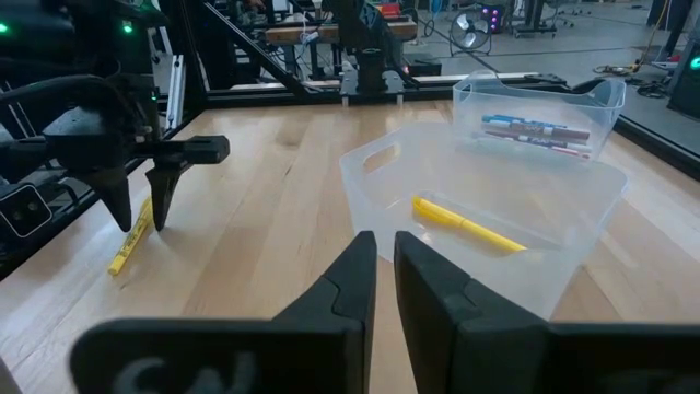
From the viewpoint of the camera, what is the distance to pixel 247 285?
30.0 cm

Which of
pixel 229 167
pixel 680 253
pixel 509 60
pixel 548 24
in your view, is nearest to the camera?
pixel 680 253

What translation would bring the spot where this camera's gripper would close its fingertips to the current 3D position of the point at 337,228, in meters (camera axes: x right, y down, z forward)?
(-0.024, 0.014, 0.257)

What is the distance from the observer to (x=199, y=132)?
25.69 inches

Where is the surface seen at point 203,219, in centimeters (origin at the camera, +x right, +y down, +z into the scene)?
(-16.3, 2.6, 39.3)

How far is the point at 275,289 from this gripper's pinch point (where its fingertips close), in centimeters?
20.9

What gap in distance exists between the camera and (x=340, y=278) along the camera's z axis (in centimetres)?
7.4

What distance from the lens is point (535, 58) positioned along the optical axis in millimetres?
3209

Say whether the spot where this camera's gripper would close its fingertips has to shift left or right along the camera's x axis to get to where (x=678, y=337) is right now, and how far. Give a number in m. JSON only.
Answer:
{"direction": "right", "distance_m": 0.022}

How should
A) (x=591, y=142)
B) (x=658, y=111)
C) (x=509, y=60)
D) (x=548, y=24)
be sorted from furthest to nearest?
(x=548, y=24)
(x=509, y=60)
(x=658, y=111)
(x=591, y=142)

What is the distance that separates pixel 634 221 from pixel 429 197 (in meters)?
0.209

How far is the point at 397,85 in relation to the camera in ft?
2.414

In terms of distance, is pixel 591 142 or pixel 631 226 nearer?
pixel 631 226

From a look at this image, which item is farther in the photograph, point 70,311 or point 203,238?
point 203,238

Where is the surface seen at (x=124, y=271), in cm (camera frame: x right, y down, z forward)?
(-20.7, 6.9, 32.1)

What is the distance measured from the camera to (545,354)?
37 mm

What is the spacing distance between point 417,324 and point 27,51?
12.93 inches

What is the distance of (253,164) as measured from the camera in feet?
1.686

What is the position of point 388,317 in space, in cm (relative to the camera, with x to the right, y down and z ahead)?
(2.9, 9.2, 26.8)

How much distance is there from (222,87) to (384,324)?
28.35 inches

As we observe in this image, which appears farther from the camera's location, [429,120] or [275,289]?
[429,120]

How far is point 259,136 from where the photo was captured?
612 mm

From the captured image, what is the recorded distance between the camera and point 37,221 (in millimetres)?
362

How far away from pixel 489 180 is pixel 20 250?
1.642 ft

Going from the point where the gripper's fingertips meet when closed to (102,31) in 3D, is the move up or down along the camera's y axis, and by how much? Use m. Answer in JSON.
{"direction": "up", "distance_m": 0.151}

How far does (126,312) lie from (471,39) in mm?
3753

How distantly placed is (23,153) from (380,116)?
512 millimetres
